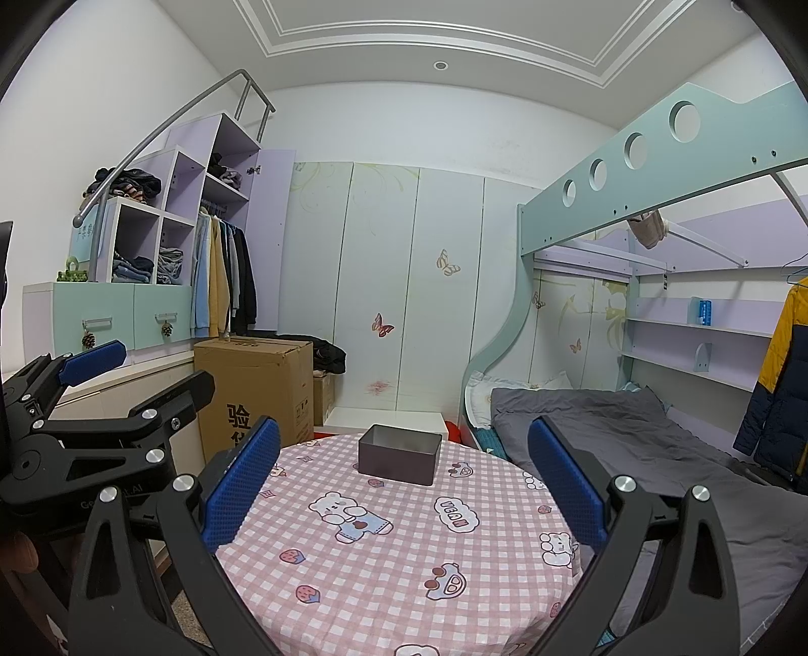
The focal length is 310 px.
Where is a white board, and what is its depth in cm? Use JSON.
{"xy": [439, 322], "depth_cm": 176.7}
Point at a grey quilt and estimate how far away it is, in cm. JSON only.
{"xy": [626, 429], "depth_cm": 111.7}
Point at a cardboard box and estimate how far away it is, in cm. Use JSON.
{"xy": [323, 386], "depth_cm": 147.9}
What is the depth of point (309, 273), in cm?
173.7
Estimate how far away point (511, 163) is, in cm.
171.4
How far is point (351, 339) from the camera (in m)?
1.772
